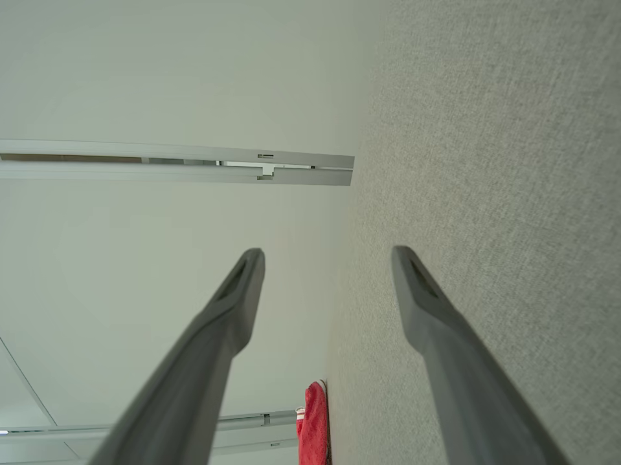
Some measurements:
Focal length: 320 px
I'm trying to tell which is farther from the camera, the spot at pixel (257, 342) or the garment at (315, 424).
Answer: The spot at pixel (257, 342).
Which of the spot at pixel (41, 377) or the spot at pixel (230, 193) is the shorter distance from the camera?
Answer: The spot at pixel (230, 193).
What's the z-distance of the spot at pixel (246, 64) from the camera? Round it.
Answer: About 63 cm.
